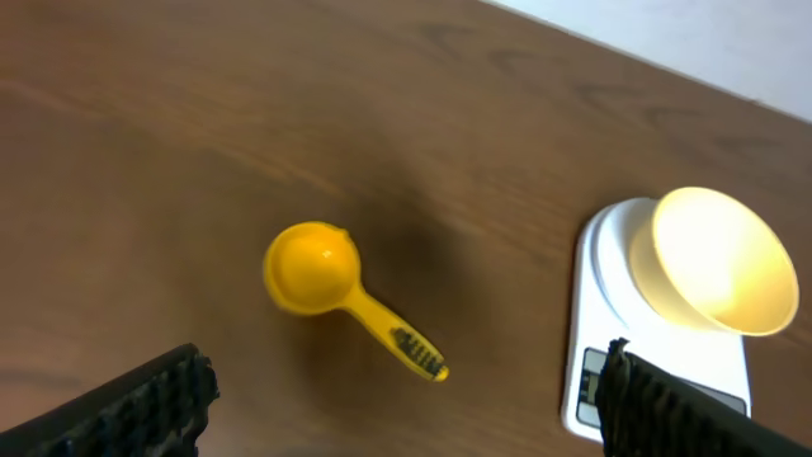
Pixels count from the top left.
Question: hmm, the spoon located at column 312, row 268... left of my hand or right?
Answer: I'm going with left.

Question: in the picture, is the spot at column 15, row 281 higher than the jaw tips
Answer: Yes.

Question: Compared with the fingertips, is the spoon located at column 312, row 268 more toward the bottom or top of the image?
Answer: The spoon located at column 312, row 268 is nearer the top of the image than the fingertips.

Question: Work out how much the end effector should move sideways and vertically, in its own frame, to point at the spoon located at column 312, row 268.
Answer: The gripper should go 7.2 cm to the left and 9.0 cm down.

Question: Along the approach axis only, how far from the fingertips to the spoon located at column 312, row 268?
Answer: Roughly 19.4 cm.

